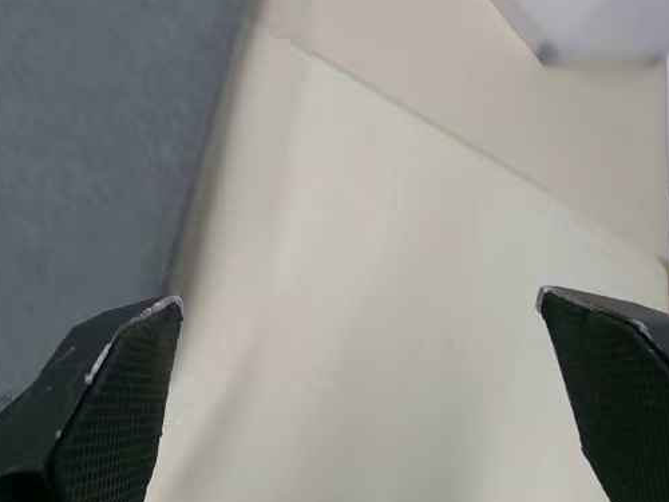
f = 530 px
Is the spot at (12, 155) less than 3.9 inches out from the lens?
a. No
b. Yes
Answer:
a
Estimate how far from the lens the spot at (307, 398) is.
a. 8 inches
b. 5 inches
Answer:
a
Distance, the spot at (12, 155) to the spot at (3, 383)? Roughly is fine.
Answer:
4 inches
